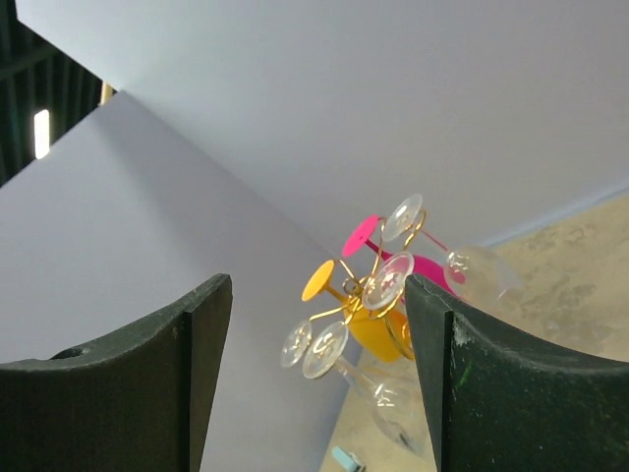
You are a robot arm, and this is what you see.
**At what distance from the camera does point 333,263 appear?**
56.9 cm

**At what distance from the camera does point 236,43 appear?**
77.2 cm

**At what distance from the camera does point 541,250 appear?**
73.3 cm

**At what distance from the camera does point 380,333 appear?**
52.3 cm

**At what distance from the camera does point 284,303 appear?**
102.5 cm

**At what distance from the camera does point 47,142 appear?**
267.4 cm

